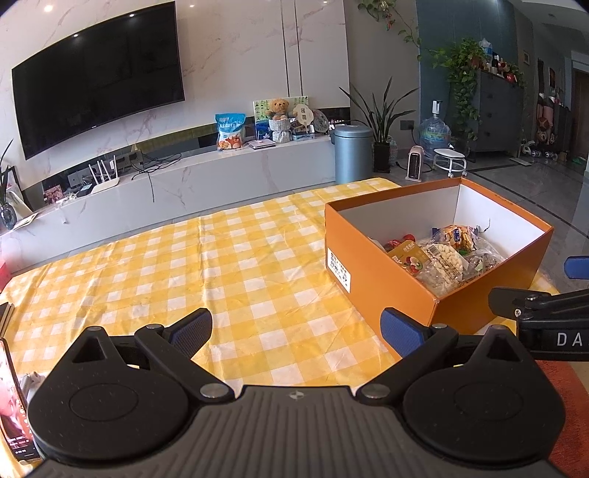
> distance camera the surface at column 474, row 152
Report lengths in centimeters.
210.0 centimeters
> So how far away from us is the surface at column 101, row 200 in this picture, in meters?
1.312 meters
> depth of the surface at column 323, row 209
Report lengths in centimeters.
57.6 centimeters
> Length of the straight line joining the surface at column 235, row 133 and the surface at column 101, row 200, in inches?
37.0 inches
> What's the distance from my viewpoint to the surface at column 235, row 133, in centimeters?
162.2 centimeters
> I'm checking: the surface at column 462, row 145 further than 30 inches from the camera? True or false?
True
